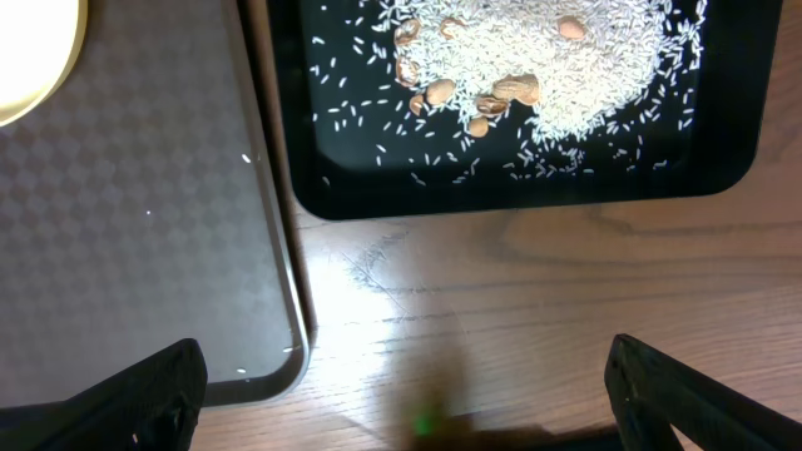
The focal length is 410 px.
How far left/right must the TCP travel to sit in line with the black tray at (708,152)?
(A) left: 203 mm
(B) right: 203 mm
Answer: (B) right: 203 mm
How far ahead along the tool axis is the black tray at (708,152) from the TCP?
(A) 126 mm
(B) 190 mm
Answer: (B) 190 mm
